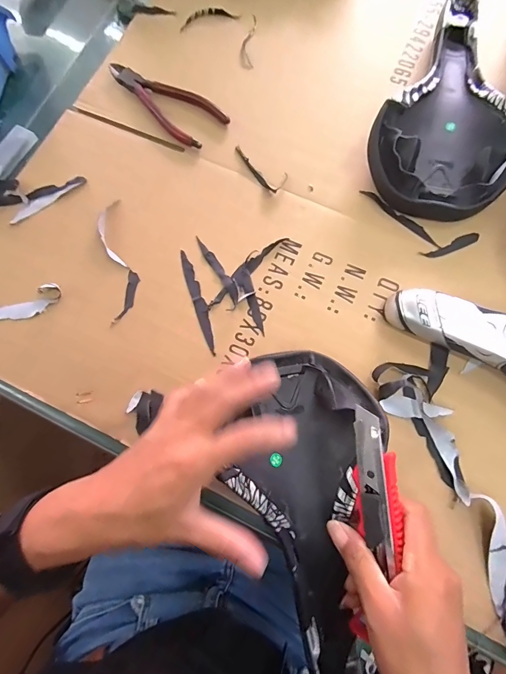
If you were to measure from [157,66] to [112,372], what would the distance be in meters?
0.356

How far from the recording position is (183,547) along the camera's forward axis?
17.38 inches

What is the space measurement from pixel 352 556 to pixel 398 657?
0.055 m

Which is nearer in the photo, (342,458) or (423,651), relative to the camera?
(423,651)

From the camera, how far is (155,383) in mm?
331

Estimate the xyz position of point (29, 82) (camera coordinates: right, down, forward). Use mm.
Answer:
(-282, -321, 452)

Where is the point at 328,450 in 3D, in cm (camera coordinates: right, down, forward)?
(6.1, 9.1, 28.9)

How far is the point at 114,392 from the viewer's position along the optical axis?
333mm

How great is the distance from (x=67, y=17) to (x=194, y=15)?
9.17 inches

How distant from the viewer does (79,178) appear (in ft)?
1.267

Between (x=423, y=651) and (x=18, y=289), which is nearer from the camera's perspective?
(x=423, y=651)

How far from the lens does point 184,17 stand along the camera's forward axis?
1.443 feet

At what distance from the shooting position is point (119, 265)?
1.183ft

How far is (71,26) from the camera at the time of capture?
53.7cm

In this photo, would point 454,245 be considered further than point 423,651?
Yes

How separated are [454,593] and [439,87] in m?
0.439

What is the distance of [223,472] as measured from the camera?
260mm

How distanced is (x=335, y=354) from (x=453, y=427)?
0.384 feet

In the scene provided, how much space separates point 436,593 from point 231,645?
0.757 feet

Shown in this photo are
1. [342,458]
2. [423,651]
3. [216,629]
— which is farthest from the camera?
[216,629]

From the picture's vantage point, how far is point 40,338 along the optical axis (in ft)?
1.162

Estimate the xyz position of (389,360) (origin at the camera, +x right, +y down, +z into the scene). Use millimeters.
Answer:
(124, 21, 328)

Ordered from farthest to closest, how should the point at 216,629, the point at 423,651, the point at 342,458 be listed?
the point at 216,629 → the point at 342,458 → the point at 423,651
